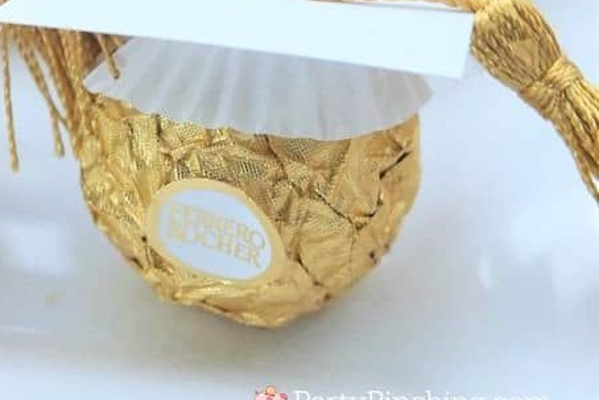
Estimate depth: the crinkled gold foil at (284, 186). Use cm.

16.7 cm.

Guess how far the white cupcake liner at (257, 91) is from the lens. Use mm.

I'd say 170 mm.

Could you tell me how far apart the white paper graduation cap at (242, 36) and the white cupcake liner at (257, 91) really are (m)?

~0.011 m

